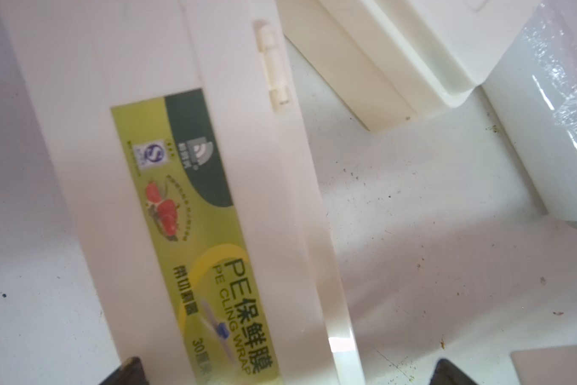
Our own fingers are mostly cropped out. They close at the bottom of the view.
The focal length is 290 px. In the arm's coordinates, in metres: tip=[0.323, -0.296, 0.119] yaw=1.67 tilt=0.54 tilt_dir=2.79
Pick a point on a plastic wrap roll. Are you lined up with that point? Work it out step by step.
Plastic wrap roll: at (541, 88)
Spot straight below the gripper: (278, 364)
Offset right in the image ≈ 0.196 m
Offset up in the image ≈ 0.131 m
Image right, in the arm's axes = (cos(yaw), sin(yaw)) = (cos(1.67), sin(1.67)) = (-0.099, 0.995)
Image up, in the arm's axes = (-sin(yaw), cos(yaw)) = (-0.995, -0.099)
Move = offset right · image right + offset up · image up = 0.196 · (-0.099, 0.995) + 0.131 · (-0.995, -0.099) = (-0.150, 0.182) m
Goal = tip + move = (0.323, -0.296) + (-0.150, 0.182) = (0.173, -0.114) m
Length of the move = √((-0.150)² + 0.182²) = 0.236 m
Lined up (within 0.02 m)? 0.236 ≥ 0.02, so no
